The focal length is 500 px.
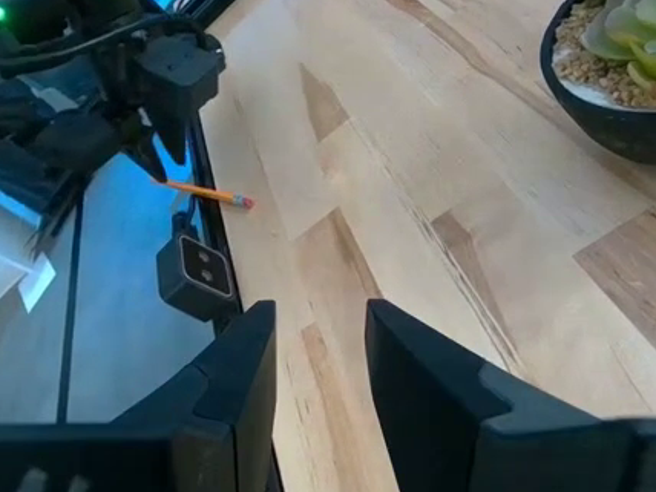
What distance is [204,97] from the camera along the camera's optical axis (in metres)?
0.341

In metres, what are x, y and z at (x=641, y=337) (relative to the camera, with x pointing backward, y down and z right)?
(-0.210, 0.036, 0.123)

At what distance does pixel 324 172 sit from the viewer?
1.201 ft

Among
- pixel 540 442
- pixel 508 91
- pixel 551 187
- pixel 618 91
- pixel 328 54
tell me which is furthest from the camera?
pixel 328 54

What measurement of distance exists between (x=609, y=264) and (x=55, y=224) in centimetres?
333.9

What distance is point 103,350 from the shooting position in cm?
195.3

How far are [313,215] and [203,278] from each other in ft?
0.289

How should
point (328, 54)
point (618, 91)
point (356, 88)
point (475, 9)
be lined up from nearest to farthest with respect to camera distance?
1. point (618, 91)
2. point (475, 9)
3. point (356, 88)
4. point (328, 54)

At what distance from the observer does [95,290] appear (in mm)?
2230

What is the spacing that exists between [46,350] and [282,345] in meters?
2.375

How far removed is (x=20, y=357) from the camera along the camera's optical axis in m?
2.369

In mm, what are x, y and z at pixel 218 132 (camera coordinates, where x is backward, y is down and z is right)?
(-488, -114, -111)

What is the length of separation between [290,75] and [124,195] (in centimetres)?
232.3

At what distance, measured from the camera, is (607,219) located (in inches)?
9.36

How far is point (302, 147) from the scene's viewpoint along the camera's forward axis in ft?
1.296

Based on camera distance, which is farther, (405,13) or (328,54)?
(328,54)

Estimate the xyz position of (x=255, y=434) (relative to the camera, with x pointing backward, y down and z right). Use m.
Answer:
(-0.073, 0.028, -0.011)

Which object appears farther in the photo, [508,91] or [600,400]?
[508,91]

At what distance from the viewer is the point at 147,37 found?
0.328 metres

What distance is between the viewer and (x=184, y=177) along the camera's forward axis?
1.388ft

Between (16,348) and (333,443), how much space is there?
9.100 ft

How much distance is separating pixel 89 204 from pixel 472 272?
2912 millimetres
